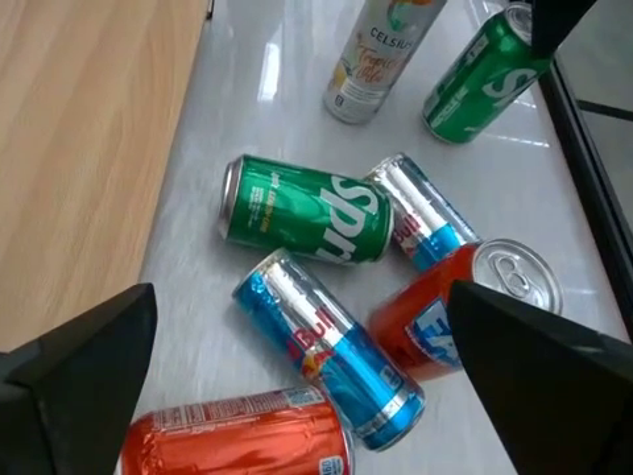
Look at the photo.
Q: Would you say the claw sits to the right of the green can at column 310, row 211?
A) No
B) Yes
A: A) No
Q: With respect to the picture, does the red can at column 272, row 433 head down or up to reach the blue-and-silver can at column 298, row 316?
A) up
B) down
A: A) up
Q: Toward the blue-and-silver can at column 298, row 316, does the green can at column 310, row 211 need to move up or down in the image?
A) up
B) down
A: B) down
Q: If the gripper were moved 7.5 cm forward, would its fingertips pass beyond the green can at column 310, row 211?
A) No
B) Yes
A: A) No
